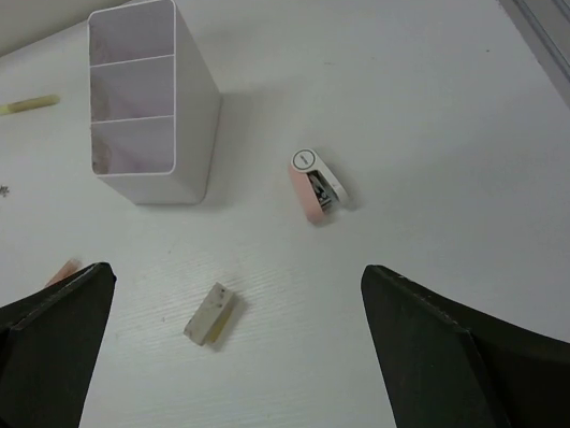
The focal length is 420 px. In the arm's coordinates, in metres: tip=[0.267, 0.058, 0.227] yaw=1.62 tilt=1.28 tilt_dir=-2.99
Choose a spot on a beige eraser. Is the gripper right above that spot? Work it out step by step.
Beige eraser: pixel (213, 315)
Spot straight below the gripper: (323, 344)
Error right in the picture ≈ -0.090 m
Error up in the picture ≈ 0.024 m
Picture right, in the arm's axes = (cos(yaw), sin(yaw)) = (cos(1.62), sin(1.62)) = (-0.049, 0.999)
Picture up, in the arm's axes = (-sin(yaw), cos(yaw)) = (-0.999, -0.049)
Move = error right · picture right + error up · picture up = -0.090 · (-0.049, 0.999) + 0.024 · (-0.999, -0.049) = (-0.020, -0.091) m
Goal = tip + move = (0.267, 0.058) + (-0.020, -0.091) = (0.247, -0.033) m
Distance to move = √((-0.020)² + (-0.091)²) = 0.093 m
Lined up (within 0.02 m)? 0.093 ≥ 0.02, so no
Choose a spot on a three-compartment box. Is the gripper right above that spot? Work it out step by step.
Three-compartment box: pixel (199, 118)
Spot straight below the gripper: (323, 344)
Error right in the picture ≈ -0.101 m
Error up in the picture ≈ 0.216 m
Picture right, in the arm's axes = (cos(yaw), sin(yaw)) = (cos(1.62), sin(1.62)) = (-0.049, 0.999)
Picture up, in the arm's axes = (-sin(yaw), cos(yaw)) = (-0.999, -0.049)
Move = error right · picture right + error up · picture up = -0.101 · (-0.049, 0.999) + 0.216 · (-0.999, -0.049) = (-0.211, -0.111) m
Goal = tip + move = (0.267, 0.058) + (-0.211, -0.111) = (0.056, -0.053) m
Distance to move = √((-0.211)² + (-0.111)²) = 0.238 m
Lined up (within 0.02 m)? 0.238 ≥ 0.02, so no
